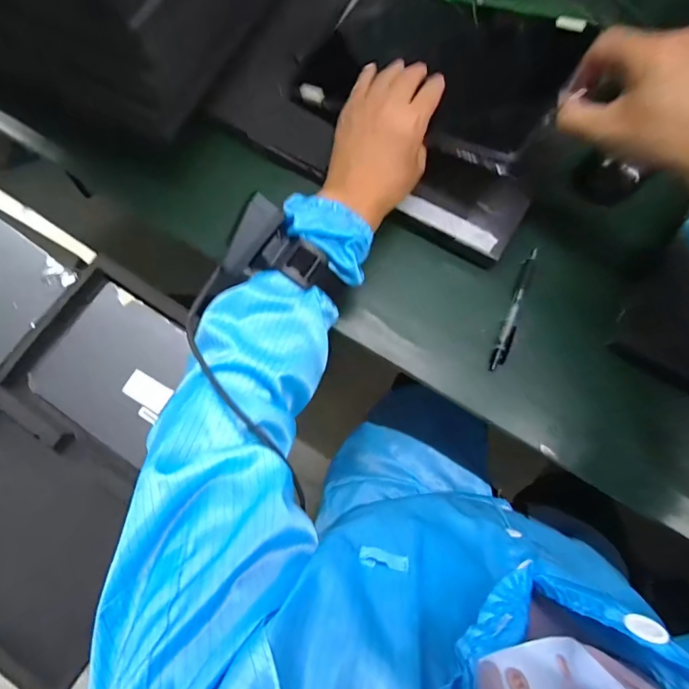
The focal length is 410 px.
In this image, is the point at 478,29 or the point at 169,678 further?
the point at 478,29

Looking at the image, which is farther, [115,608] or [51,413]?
[51,413]

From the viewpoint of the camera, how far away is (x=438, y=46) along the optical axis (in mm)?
562

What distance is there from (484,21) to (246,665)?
657mm

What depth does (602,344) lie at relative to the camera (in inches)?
17.64

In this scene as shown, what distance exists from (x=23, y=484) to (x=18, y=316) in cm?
20.8

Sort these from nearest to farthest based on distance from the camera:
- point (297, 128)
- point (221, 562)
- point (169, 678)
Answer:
point (169, 678) → point (221, 562) → point (297, 128)

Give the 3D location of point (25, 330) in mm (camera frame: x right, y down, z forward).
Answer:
(-404, -18, 498)

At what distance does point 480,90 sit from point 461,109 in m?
0.039

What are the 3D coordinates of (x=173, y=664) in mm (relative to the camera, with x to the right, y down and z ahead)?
(-76, 142, 175)

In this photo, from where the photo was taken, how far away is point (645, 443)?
0.444m

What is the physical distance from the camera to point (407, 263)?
457mm

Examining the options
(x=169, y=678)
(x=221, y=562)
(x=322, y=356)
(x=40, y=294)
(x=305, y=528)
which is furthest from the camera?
(x=40, y=294)

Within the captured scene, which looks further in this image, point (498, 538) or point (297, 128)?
point (297, 128)

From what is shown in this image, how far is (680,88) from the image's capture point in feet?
0.982

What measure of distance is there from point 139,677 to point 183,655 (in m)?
0.018

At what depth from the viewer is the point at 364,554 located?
0.838 feet

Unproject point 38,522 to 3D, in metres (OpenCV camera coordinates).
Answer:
(-0.370, 0.215, 0.471)

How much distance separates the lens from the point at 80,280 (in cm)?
52.3

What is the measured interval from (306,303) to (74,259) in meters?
0.386

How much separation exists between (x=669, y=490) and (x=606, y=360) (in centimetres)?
14.5

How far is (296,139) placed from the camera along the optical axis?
447mm

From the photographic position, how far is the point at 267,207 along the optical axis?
0.345 m
